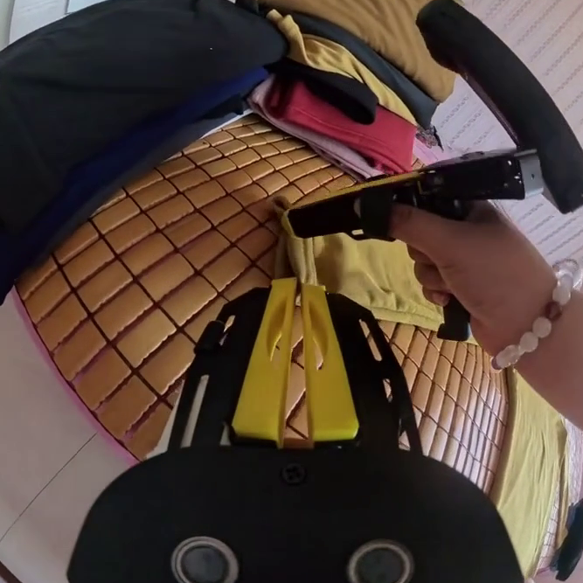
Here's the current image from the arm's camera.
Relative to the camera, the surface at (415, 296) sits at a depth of 27.6 cm.
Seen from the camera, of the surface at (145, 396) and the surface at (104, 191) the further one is the surface at (104, 191).
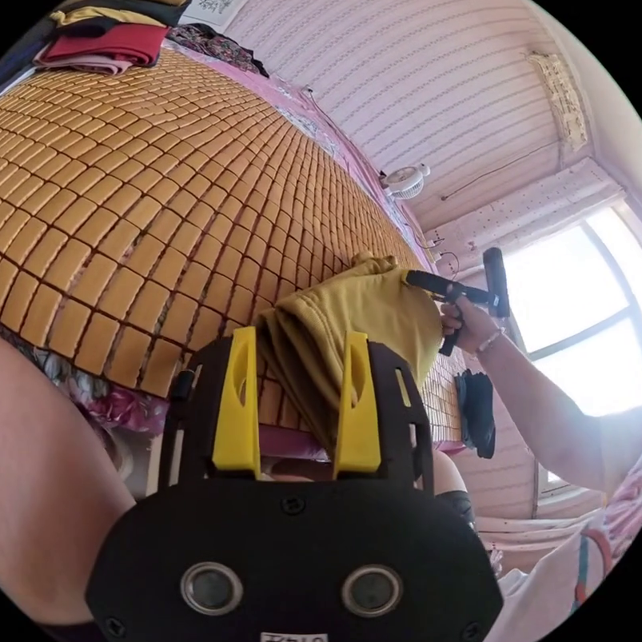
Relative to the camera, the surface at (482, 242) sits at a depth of 181.1 cm.
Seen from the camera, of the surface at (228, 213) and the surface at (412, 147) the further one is the surface at (412, 147).
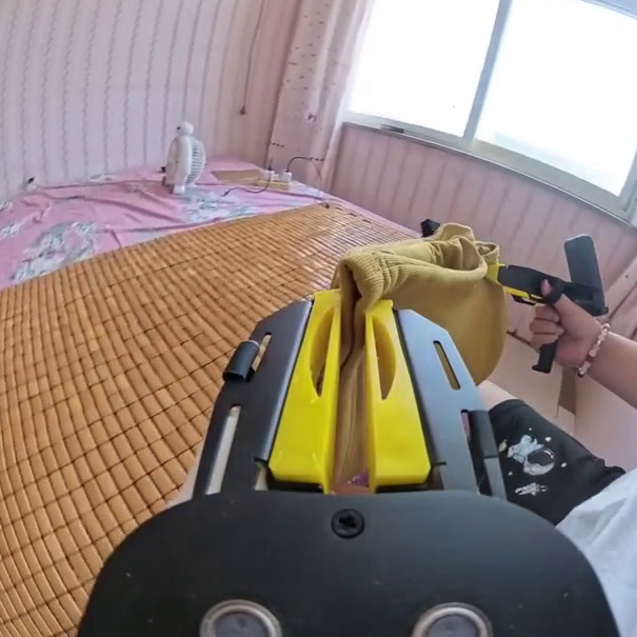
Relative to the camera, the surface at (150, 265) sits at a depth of 79.2 cm.
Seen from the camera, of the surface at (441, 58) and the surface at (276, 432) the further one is the surface at (441, 58).
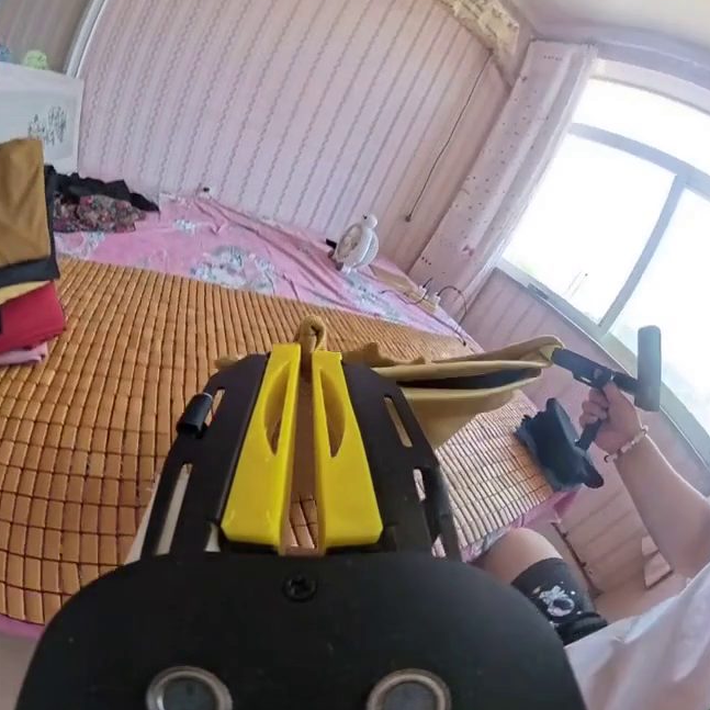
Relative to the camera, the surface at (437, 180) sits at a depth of 231.2 cm.
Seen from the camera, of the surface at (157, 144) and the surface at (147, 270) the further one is the surface at (157, 144).
